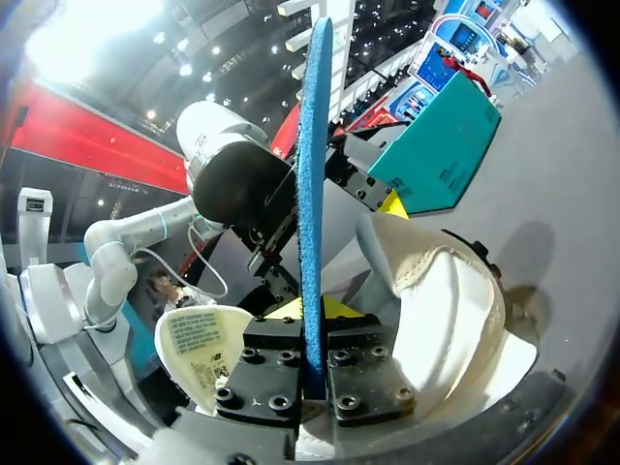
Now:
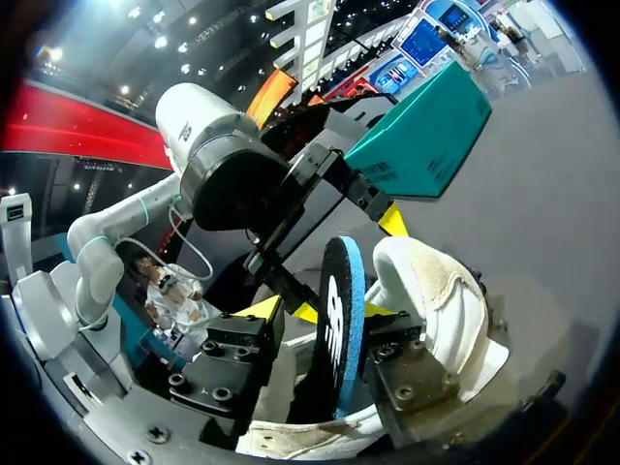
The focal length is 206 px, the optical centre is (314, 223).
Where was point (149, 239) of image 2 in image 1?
[171, 262]
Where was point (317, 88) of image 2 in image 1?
[339, 120]
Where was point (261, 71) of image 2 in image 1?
[284, 103]
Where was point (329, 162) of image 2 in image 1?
[328, 156]
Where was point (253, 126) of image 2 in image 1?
[264, 137]
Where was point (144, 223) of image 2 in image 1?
[162, 237]
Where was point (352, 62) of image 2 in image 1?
[371, 93]
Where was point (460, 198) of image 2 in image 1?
[475, 204]
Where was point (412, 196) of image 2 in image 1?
[428, 211]
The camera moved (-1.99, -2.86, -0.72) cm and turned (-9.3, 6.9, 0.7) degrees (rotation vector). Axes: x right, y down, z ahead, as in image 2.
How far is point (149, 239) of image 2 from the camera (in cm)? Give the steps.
In image 1: (171, 262)
Lens distortion: too large to triangulate
Estimated depth ≈ 471.4 cm
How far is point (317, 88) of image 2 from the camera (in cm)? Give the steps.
In image 1: (339, 120)
Lens distortion: too large to triangulate
Estimated depth ≈ 598.5 cm
